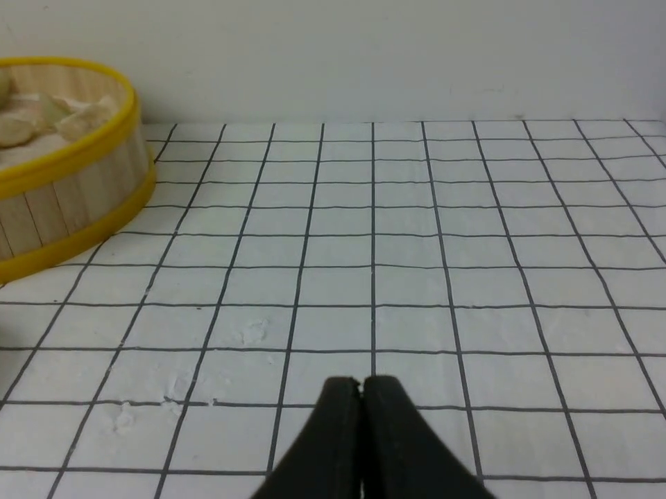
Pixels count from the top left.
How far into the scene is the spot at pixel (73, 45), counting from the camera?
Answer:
About 21.6 in
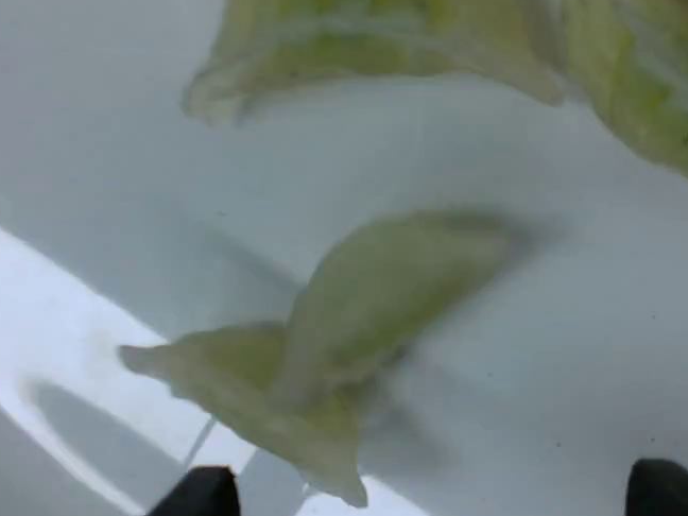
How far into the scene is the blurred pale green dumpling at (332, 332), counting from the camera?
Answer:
About 7.2 in
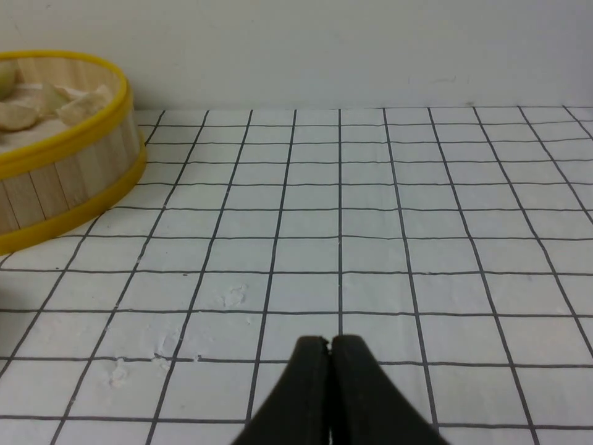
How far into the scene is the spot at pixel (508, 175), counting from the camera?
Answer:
About 18.7 in
